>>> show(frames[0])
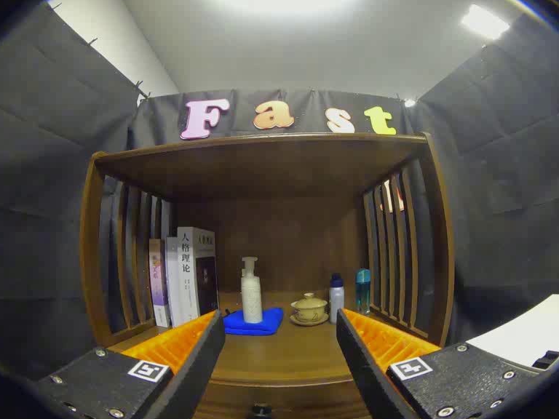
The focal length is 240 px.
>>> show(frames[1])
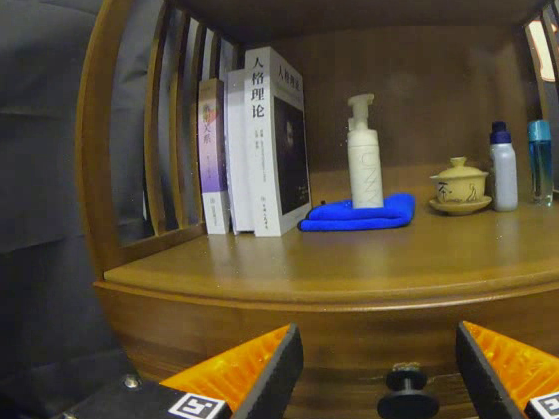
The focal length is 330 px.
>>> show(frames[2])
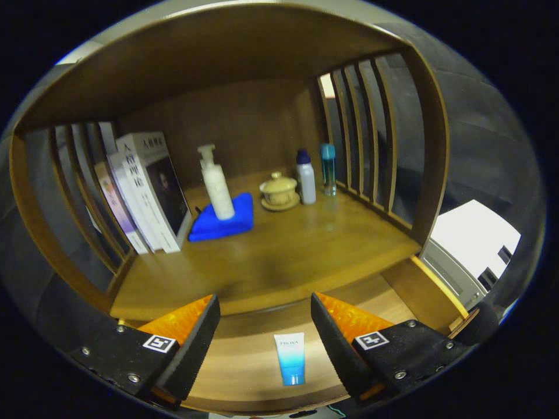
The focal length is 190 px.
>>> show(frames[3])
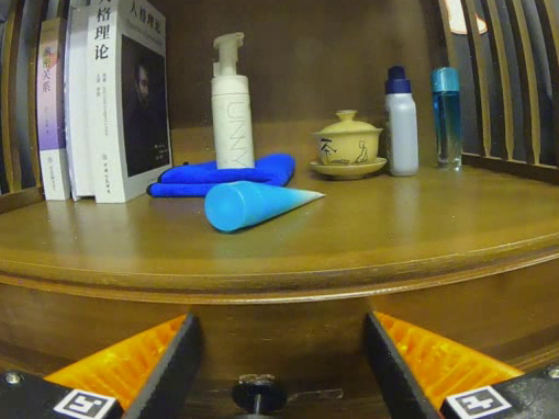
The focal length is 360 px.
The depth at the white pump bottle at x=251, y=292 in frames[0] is 49.6 cm.
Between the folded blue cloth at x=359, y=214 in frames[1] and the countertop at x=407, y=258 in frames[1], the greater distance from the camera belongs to the folded blue cloth.
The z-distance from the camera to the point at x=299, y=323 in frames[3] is 15.3 cm.
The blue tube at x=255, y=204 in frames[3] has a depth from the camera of 22.9 cm.
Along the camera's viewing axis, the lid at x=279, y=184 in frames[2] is 40.6 cm out.
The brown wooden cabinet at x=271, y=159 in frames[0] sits 36.7 cm from the camera.
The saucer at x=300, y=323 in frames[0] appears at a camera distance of 47.7 cm.
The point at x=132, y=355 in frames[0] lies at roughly 7.3 cm from the camera.
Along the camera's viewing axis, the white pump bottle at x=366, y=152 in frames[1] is 41.5 cm out.
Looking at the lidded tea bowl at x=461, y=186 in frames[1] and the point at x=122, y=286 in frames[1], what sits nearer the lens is the point at x=122, y=286 in frames[1].
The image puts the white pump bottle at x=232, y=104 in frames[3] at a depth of 37.3 cm.
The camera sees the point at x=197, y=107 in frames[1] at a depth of 43.3 cm.
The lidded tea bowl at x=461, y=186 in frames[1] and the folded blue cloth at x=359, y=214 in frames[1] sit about 14.3 cm from each other.
